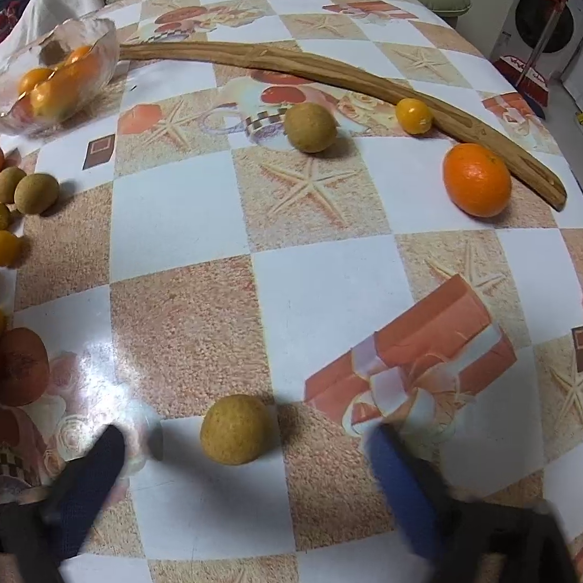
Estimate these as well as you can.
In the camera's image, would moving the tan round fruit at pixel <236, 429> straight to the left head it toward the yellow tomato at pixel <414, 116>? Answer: No
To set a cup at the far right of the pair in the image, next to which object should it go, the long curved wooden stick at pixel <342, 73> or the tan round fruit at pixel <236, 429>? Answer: The long curved wooden stick
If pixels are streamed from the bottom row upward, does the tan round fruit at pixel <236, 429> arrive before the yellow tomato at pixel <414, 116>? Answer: Yes
